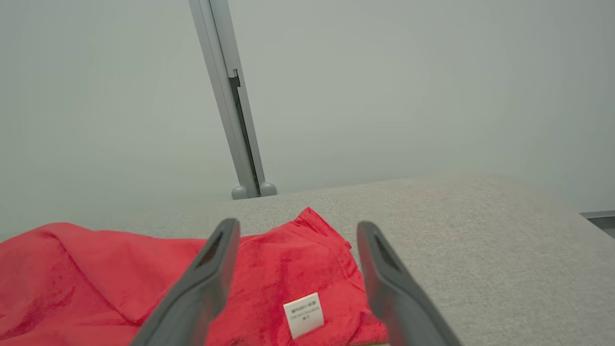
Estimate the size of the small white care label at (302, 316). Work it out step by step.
Physical span ≈ 2.5 cm
Endpoints: (288, 322), (321, 309)
Apparent span = √((321 - 288)² + (322 - 309)²) = 35 px
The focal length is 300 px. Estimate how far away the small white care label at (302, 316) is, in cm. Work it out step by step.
Distance = focal length × physical span / apparent span = 300 × 2.5 / 35 = 21.4 cm
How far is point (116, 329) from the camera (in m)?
0.227
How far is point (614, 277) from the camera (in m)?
0.247
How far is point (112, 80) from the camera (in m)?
0.609
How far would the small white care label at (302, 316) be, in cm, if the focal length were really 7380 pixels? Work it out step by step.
Distance = focal length × physical span / apparent span = 7380 × 2.5 / 35 = 527.1 cm
